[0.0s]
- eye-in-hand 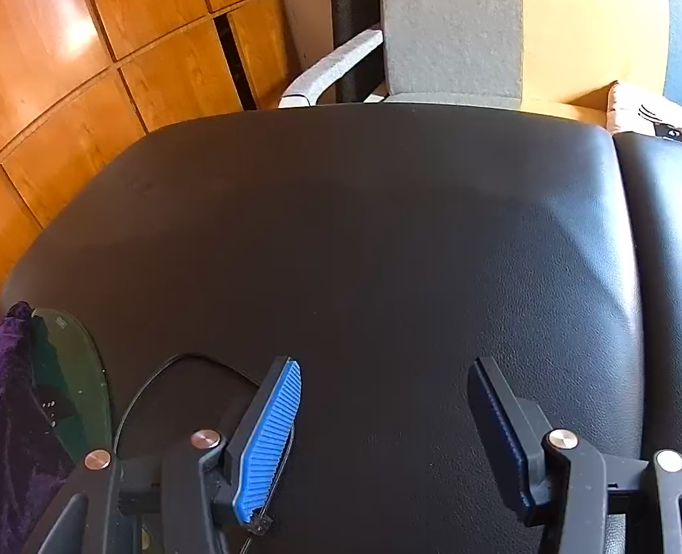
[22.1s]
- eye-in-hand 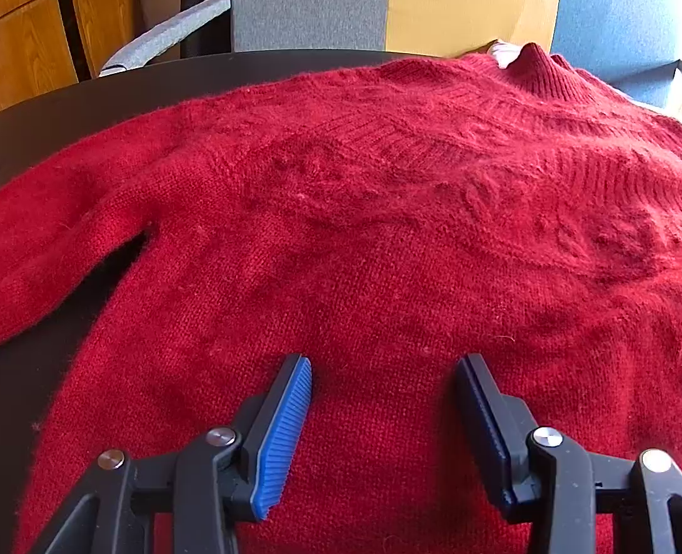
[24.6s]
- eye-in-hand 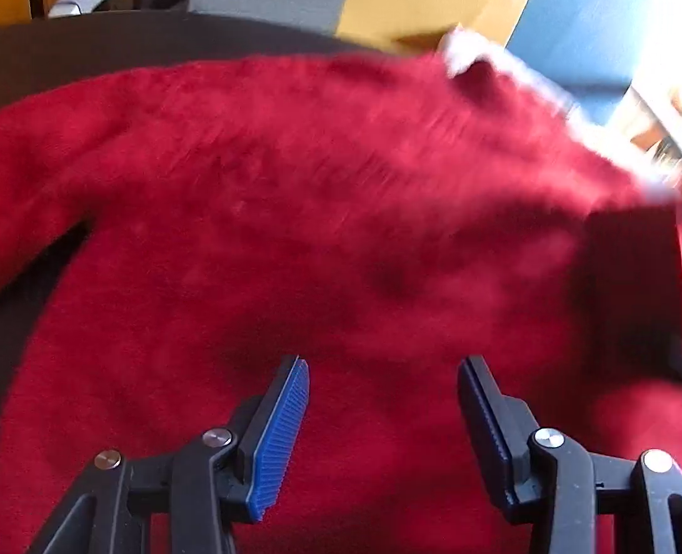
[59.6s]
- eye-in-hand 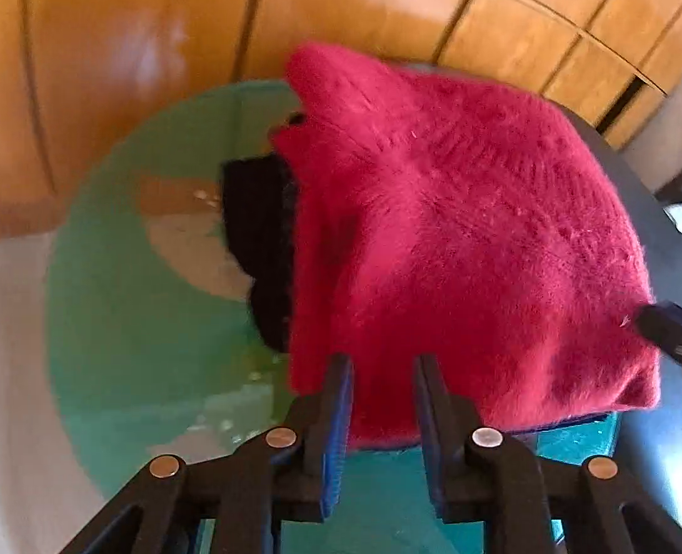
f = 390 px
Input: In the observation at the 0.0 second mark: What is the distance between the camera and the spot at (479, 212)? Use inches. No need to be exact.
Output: The camera is 13 inches from the spot at (479, 212).
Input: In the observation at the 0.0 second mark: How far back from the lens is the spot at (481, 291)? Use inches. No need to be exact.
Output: Its depth is about 11 inches.
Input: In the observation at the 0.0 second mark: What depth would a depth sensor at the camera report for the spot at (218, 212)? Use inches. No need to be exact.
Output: Around 17 inches.
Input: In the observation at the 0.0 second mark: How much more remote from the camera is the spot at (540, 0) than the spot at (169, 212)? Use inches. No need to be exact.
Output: I'd say 7 inches.
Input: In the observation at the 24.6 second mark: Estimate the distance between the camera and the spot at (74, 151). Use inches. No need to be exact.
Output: Depth: 7 inches.
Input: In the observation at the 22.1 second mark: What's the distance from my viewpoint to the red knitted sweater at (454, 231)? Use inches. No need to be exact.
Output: Maybe 6 inches.
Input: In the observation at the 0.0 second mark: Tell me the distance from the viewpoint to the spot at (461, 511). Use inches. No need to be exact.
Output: Close to 7 inches.
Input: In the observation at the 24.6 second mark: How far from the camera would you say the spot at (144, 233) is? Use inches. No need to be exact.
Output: Close to 6 inches.
